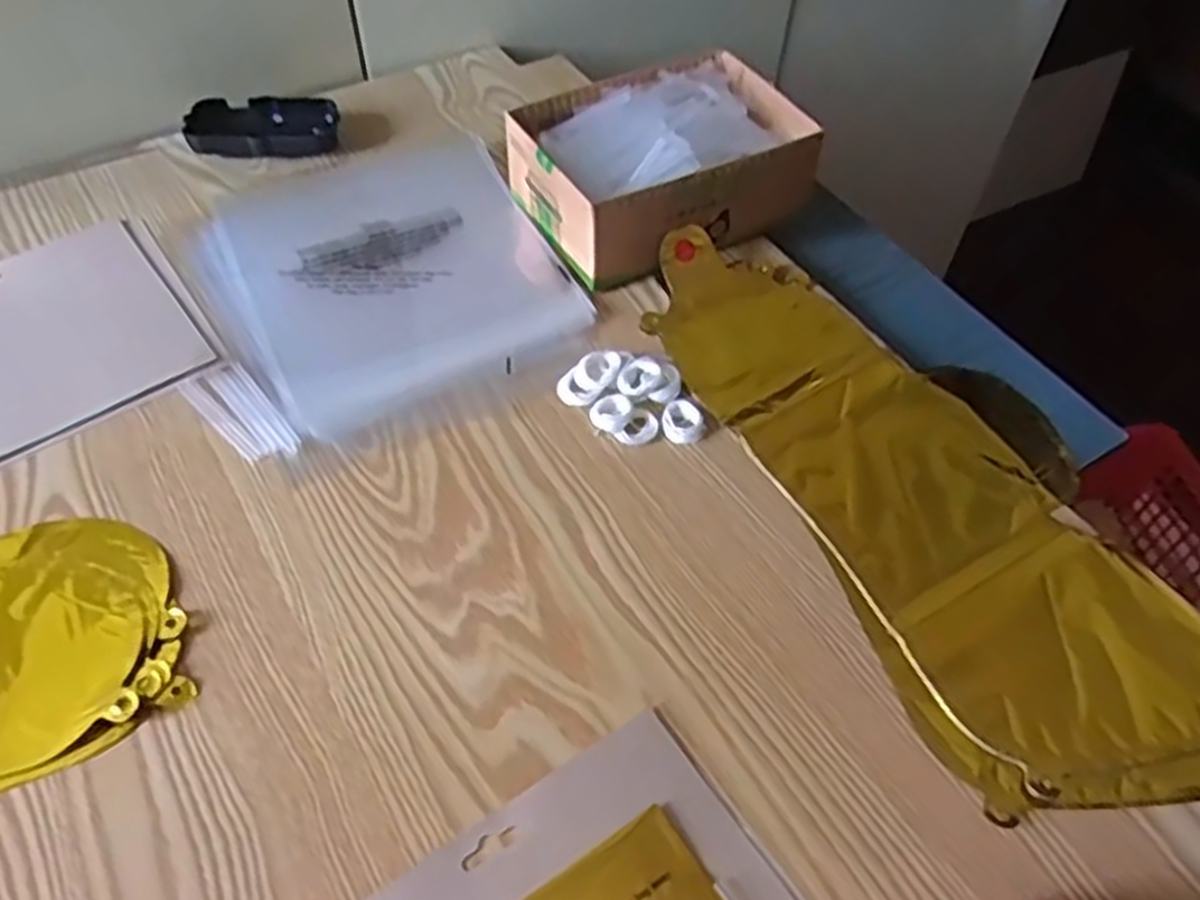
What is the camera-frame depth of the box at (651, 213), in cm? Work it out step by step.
Edges: (525, 213), (811, 117)
True size across the line of sight ≈ 20.9 cm
Size in the image = √((811 - 525)² + (213 - 117)²) = 302 px
Focal length ≈ 890 px
Depth = focal length · true size / size in the image = 890 · 20.9 / 302 = 61.6 cm
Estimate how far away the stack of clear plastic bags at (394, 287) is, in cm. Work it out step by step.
Edges: (230, 346), (526, 216)
True size across the line of sight ≈ 21.8 cm
Size in the image = √((526 - 230)² + (346 - 216)²) = 323 px
Depth = focal length · true size / size in the image = 890 · 21.8 / 323 = 60.1 cm
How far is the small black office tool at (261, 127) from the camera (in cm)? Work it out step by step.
Edges: (181, 129), (338, 125)
True size across the line of sight ≈ 11.9 cm
Size in the image = √((338 - 181)² + (129 - 125)²) = 157 px
Depth = focal length · true size / size in the image = 890 · 11.9 / 157 = 67.5 cm
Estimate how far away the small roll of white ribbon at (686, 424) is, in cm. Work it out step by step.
Edges: (683, 398), (683, 445)
True size across the line of sight ≈ 2.8 cm
Size in the image = 445 - 398 = 47 px
Depth = focal length · true size / size in the image = 890 · 2.8 / 47 = 53.0 cm
